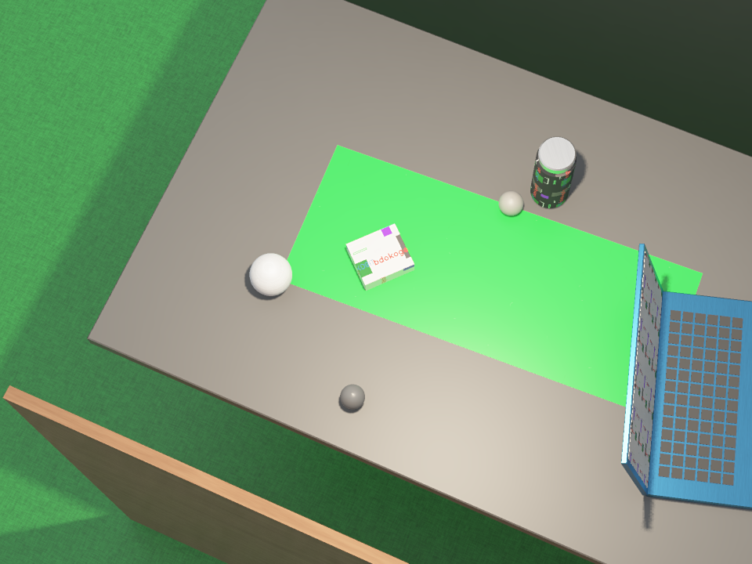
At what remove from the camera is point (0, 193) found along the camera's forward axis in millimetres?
3314

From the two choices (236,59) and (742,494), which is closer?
(742,494)

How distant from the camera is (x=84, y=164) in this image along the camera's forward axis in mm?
3331

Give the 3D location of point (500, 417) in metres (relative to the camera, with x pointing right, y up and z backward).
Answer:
(0.190, -0.206, -2.280)

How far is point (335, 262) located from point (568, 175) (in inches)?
15.43

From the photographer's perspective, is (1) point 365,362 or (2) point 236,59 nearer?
(1) point 365,362

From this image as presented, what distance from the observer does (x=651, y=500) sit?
87.85 inches

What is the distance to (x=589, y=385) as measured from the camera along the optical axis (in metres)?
2.291

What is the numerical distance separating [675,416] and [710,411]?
0.177ft

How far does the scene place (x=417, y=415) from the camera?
89.92 inches

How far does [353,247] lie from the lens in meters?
2.344

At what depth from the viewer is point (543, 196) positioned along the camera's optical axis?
234.3 centimetres

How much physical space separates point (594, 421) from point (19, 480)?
1370 millimetres

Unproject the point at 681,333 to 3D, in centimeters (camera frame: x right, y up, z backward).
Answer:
(47.1, -7.9, -230.2)

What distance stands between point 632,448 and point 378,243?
0.529 metres

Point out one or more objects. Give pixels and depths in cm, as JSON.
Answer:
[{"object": "jar", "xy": [553, 172], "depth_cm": 225.4}]

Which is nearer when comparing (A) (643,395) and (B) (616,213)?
(A) (643,395)

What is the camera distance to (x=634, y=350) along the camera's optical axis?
6.884 ft
